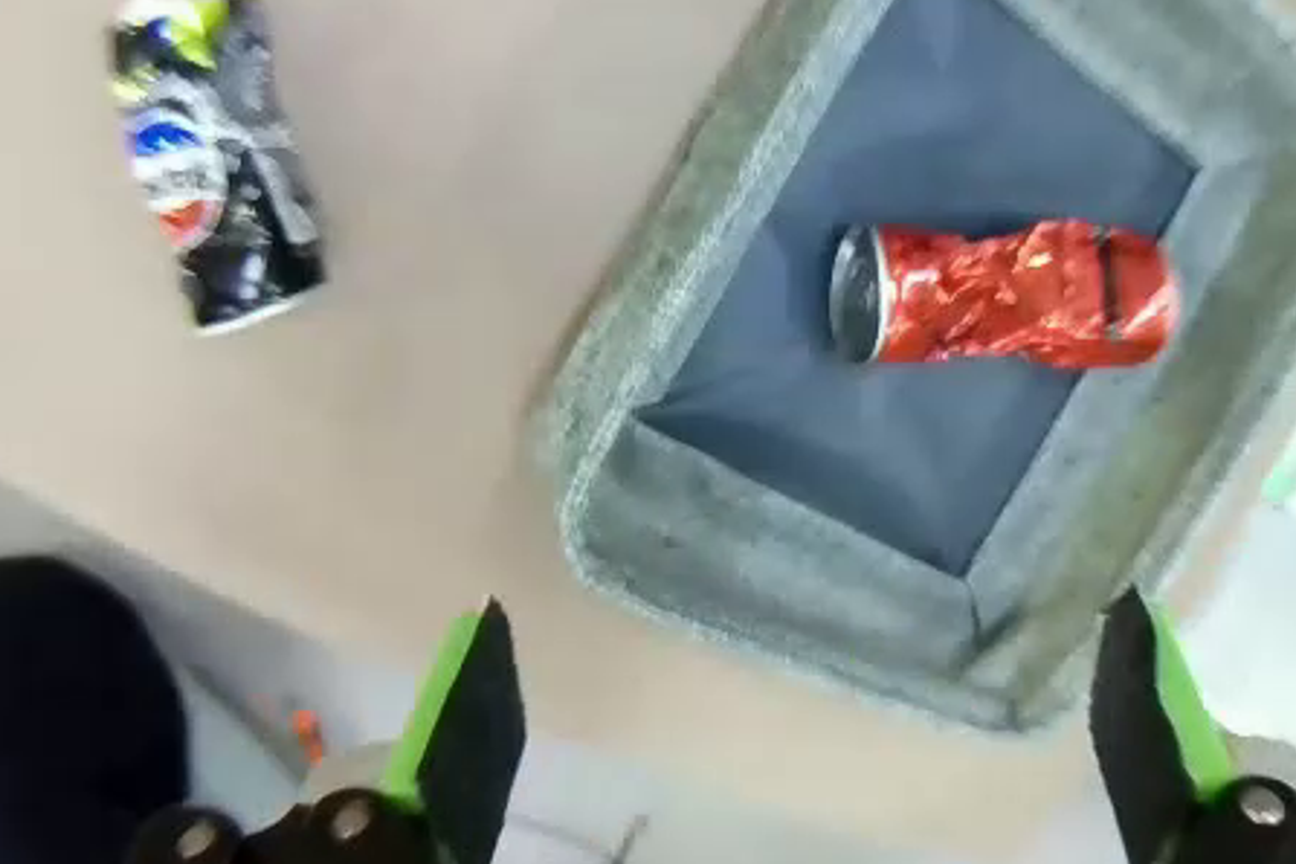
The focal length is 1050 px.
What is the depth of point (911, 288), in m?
0.351
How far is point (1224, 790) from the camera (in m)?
0.095
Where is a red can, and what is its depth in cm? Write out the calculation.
Position in the image: (1004, 291)
Opposite edges: (830, 295), (1175, 295)
Size in pixels = 1175 − 830 = 345 px
True size ≈ 13.2 cm
Depth = focal length × true size ÷ size in pixels = 1050 × 13.2 ÷ 345 = 40.2 cm
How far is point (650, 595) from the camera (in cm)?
33.7
